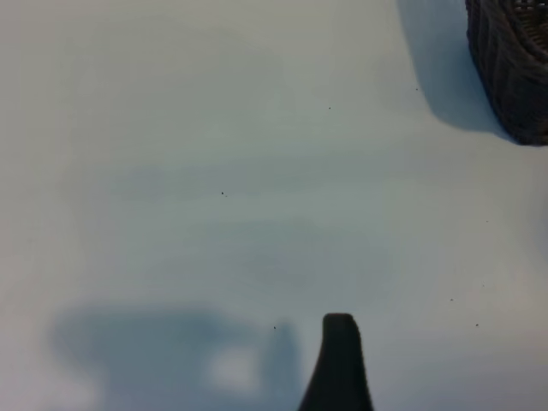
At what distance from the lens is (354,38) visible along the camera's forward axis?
15.41 inches

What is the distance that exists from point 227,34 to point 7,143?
0.652 ft

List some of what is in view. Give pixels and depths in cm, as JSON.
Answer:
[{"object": "basket", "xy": [513, 68], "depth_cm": 29.7}]

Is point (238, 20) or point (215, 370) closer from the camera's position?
point (215, 370)

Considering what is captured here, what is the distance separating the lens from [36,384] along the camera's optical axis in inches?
10.28

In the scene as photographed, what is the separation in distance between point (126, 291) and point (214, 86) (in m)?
0.176

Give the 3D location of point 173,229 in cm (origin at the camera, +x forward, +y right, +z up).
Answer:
(30.6, -7.3, -2.4)

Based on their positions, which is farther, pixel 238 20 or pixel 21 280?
pixel 238 20

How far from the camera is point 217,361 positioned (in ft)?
0.871

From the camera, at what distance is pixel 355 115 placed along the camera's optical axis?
34.9 centimetres

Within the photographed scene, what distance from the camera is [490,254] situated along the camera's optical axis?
29.6 cm

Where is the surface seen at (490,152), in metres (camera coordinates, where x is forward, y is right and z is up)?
(0.333, 0.158, 0.031)

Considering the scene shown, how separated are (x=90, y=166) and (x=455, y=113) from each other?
0.930 ft

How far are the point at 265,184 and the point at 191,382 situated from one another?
0.138 metres

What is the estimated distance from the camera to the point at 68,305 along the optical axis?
0.929 ft

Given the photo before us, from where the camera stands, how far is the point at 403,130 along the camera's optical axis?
1.121 feet

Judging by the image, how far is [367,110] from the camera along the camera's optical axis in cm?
35.1
